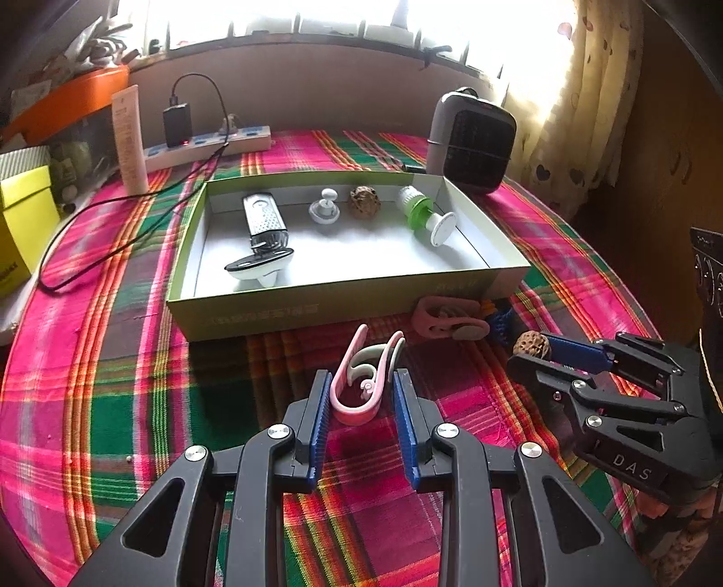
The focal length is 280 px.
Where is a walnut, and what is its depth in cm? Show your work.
Pixel: (365, 204)
Edges: (350, 209), (377, 196)
Size in pixels = sqrt((377 - 350)^2 + (209 - 196)^2) = 30 px
Real size: about 2.6 cm
Distance from the camera = focal length * real size / size in pixels = 280 * 2.6 / 30 = 24.3 cm
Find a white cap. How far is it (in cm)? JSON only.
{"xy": [440, 227], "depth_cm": 21.5}
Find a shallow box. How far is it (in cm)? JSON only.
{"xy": [355, 253], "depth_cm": 21.1}
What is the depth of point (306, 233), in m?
0.219
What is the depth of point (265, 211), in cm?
19.4
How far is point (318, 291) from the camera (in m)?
0.139
